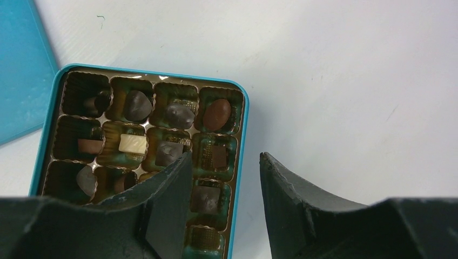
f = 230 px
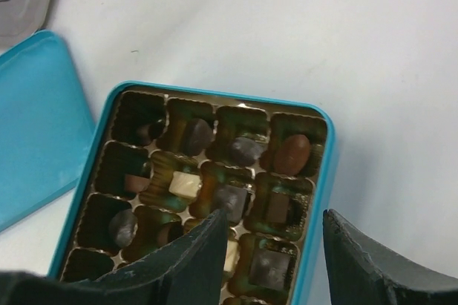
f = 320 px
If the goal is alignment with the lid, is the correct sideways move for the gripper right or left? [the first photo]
left
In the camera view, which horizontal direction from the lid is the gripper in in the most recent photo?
right
